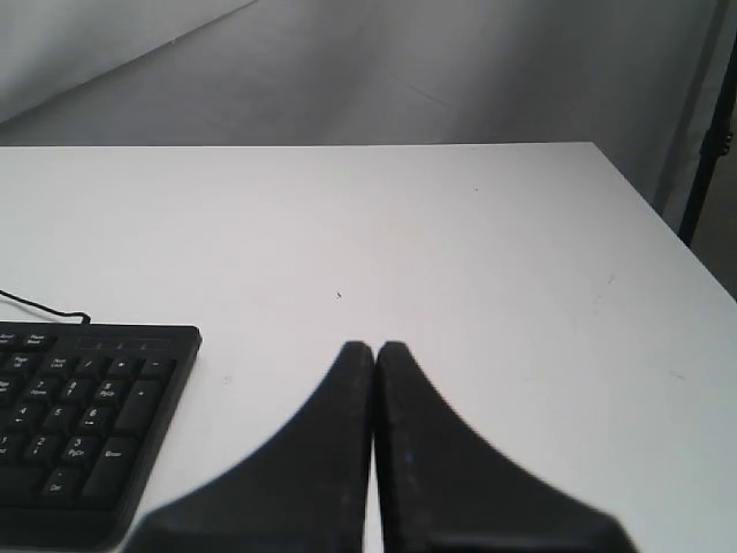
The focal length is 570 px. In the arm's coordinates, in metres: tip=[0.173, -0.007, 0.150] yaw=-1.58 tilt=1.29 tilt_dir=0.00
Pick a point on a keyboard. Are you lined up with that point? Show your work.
Keyboard: pixel (90, 392)
Where the gripper would land if lowered vertically: below the picture
Offset right in the picture ≈ -0.157 m
Offset up in the picture ≈ 0.138 m
Picture right, in the arm's axes = (cos(yaw), sin(yaw)) = (cos(-1.58), sin(-1.58)) = (-0.009, -1.000)
Picture up, in the arm's axes = (-sin(yaw), cos(yaw)) = (1.000, -0.009)
Move = offset right × picture right + offset up × picture up = -0.157 × (-0.009, -1.000) + 0.138 × (1.000, -0.009) = (0.139, 0.156) m
New position = tip + move = (0.173, -0.007) + (0.139, 0.156) = (0.312, 0.149) m
Length of the move = √(0.139² + 0.156²) = 0.209 m
Lined up (within 0.02 m)? 0.209 ≥ 0.02, so no
